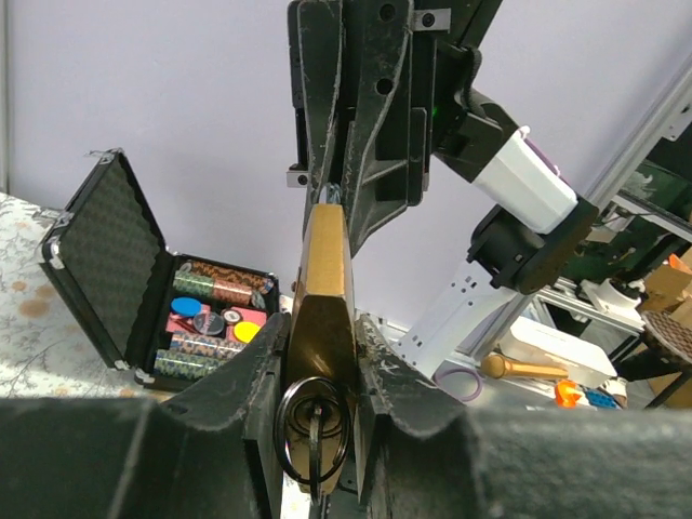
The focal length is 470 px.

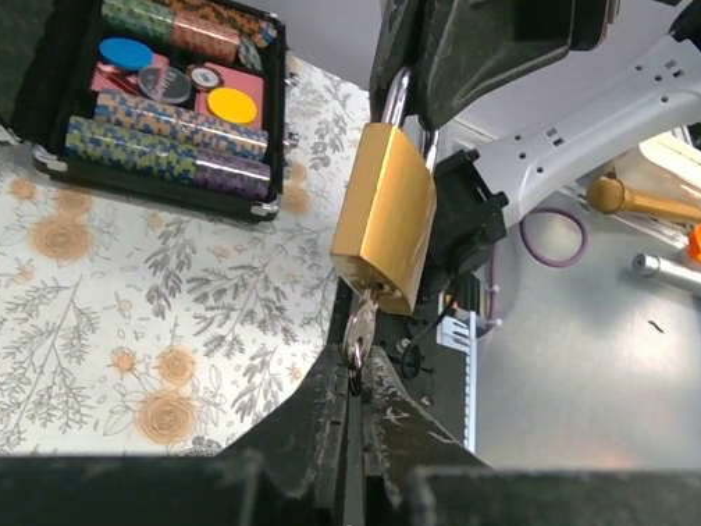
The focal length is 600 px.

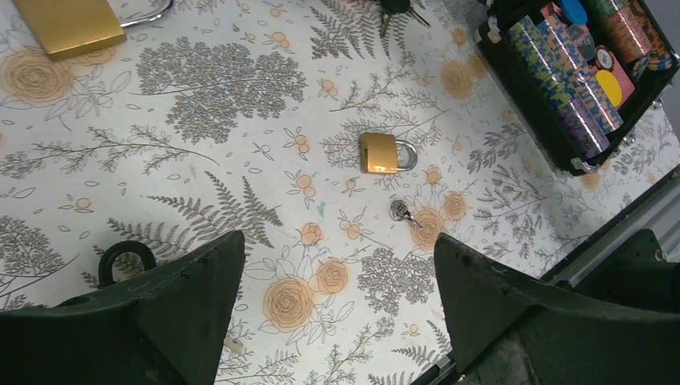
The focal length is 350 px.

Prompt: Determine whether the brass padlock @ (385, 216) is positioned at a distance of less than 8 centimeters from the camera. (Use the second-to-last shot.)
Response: No

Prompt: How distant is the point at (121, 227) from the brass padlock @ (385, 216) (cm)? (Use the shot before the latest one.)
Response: distance from the brass padlock @ (385, 216) to the point at (121, 227) is roughly 43.6 centimeters

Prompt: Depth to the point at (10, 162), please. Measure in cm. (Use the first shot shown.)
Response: The distance between the lens and the point at (10, 162) is 86.5 centimeters.

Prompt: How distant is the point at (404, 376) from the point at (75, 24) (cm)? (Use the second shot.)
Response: The distance separating the point at (75, 24) and the point at (404, 376) is roughly 45.2 centimeters.

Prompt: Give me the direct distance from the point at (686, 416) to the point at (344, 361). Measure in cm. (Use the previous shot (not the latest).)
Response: Measured point to point, the point at (686, 416) and the point at (344, 361) are 67.9 centimeters apart.

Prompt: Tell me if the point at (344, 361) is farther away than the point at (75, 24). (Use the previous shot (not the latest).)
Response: No

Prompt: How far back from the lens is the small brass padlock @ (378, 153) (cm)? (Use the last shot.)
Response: The distance from the camera to the small brass padlock @ (378, 153) is 31.0 centimeters.

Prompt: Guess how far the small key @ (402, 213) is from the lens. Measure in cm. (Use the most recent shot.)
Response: The small key @ (402, 213) lies at roughly 32.1 centimeters from the camera.

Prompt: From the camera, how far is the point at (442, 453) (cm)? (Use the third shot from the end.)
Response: The distance from the camera to the point at (442, 453) is 4.5 centimeters.

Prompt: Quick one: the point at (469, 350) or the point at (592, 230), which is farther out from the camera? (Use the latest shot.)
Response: Of the point at (592, 230) and the point at (469, 350), the one with the larger depth is the point at (592, 230).

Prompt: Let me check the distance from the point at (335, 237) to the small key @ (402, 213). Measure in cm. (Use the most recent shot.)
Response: The actual distance between the point at (335, 237) and the small key @ (402, 213) is close to 6.9 centimeters.

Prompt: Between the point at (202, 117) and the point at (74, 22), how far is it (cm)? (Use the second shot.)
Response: The real-world distance between the point at (74, 22) and the point at (202, 117) is approximately 15.7 centimeters.

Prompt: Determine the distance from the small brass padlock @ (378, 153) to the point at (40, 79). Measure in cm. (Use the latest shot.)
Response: From the small brass padlock @ (378, 153) to the point at (40, 79) it is 25.5 centimeters.

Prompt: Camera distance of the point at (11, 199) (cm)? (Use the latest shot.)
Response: Relative to the camera, the point at (11, 199) sits at a depth of 21.7 centimeters.

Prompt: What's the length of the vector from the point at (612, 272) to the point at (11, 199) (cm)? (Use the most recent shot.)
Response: The actual distance between the point at (612, 272) and the point at (11, 199) is close to 56.2 centimeters.

